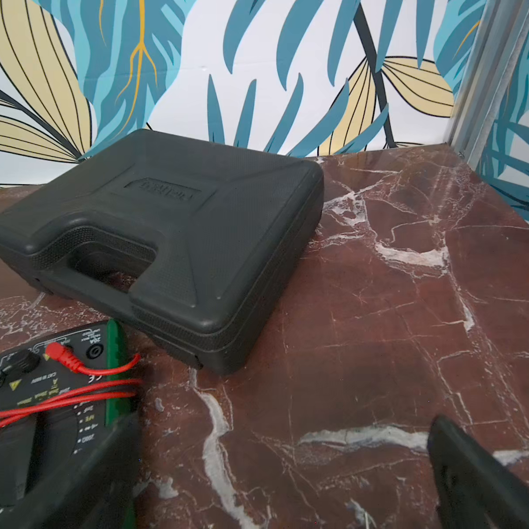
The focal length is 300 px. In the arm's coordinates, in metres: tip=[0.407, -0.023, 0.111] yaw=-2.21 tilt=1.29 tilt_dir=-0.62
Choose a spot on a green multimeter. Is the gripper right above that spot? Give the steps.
Green multimeter: at (2, 465)
Where the gripper would land: (289, 503)
Offset right in the picture: about -0.143 m
Offset up in the picture: about 0.007 m
Picture right, in the arm's axes = (cos(yaw), sin(yaw)) = (cos(-2.21), sin(-2.21)) = (-0.597, -0.803)
Picture up, in the arm's axes = (-sin(yaw), cos(yaw)) = (0.803, -0.597)
Move = offset right * picture right + offset up * picture up = -0.143 * (-0.597, -0.803) + 0.007 * (0.803, -0.597) = (0.091, 0.111) m
New position = tip + move = (0.407, -0.023) + (0.091, 0.111) = (0.498, 0.088) m
Length of the move = sqrt(0.091^2 + 0.111^2) = 0.144 m
Lined up (within 0.02 m)? 0.144 >= 0.02, so no
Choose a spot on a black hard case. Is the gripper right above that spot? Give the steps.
Black hard case: at (194, 215)
Where the gripper would land: (289, 503)
Offset right in the picture: about -0.067 m
Offset up in the picture: about 0.149 m
Picture right, in the arm's axes = (cos(yaw), sin(yaw)) = (cos(-2.21), sin(-2.21)) = (-0.597, -0.803)
Picture up, in the arm's axes = (-sin(yaw), cos(yaw)) = (0.803, -0.597)
Move = offset right * picture right + offset up * picture up = -0.067 * (-0.597, -0.803) + 0.149 * (0.803, -0.597) = (0.160, -0.035) m
New position = tip + move = (0.407, -0.023) + (0.160, -0.035) = (0.567, -0.058) m
Length of the move = sqrt(0.160^2 + (-0.035)^2) = 0.164 m
Lined up (within 0.02 m)? 0.164 >= 0.02, so no
